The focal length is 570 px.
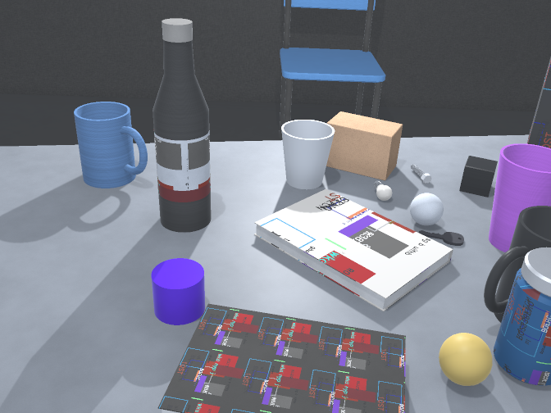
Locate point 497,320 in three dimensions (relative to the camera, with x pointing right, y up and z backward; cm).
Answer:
(21.5, -11.1, -54.9)

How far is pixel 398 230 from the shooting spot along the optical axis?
0.654 meters

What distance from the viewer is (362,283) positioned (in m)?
0.566

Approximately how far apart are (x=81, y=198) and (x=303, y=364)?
0.407m

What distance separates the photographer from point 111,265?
603mm

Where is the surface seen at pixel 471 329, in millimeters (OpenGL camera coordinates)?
(185, -116, -538)

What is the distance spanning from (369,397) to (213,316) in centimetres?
14.7

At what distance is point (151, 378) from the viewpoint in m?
0.472

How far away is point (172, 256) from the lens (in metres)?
0.623

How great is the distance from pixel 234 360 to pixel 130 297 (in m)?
0.161

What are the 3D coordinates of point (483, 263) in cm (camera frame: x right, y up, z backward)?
(23.2, -6.4, -63.3)

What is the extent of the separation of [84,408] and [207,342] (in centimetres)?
10.4

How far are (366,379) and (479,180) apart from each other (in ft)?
1.389

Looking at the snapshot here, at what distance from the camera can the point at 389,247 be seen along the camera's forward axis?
24.51 inches

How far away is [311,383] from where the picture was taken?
16.82 inches

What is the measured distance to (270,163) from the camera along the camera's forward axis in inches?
32.83

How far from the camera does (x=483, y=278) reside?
60.9 centimetres

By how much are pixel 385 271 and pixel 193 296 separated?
0.198 meters
